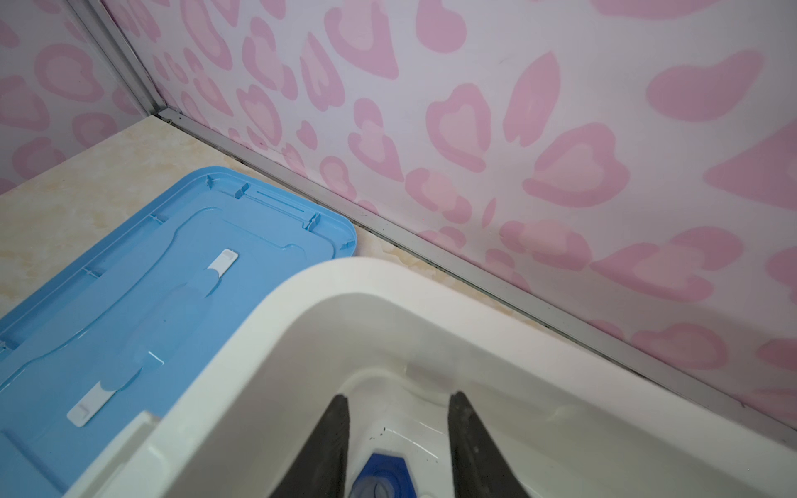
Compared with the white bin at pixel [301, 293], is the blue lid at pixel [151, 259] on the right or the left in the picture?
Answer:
left
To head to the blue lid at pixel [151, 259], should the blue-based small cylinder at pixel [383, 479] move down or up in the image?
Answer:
up
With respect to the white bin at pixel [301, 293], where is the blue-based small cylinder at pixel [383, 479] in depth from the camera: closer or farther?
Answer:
farther
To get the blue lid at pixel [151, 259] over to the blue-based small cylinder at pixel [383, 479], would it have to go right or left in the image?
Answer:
right
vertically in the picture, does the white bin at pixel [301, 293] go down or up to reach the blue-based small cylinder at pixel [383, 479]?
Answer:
down
